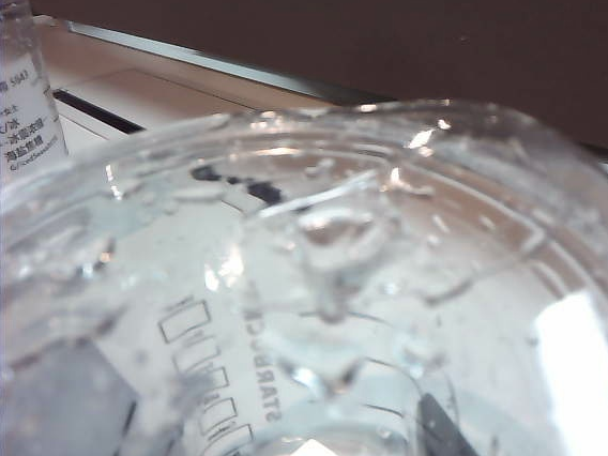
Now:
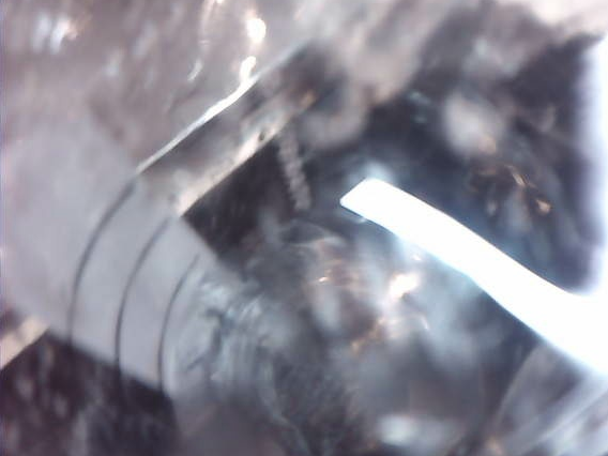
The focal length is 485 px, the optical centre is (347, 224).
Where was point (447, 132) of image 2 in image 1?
out of view
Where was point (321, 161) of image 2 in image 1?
out of view
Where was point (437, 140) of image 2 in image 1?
out of view
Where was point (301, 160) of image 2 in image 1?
out of view
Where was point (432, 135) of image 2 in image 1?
out of view
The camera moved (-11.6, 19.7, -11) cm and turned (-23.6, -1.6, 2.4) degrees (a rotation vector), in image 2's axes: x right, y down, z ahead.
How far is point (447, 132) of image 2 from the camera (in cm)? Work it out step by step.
In image 1: out of view, so can't triangulate
Depth ≈ 17.7 cm
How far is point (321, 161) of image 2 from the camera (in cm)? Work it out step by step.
In image 1: out of view, so can't triangulate
Depth ≈ 17.6 cm
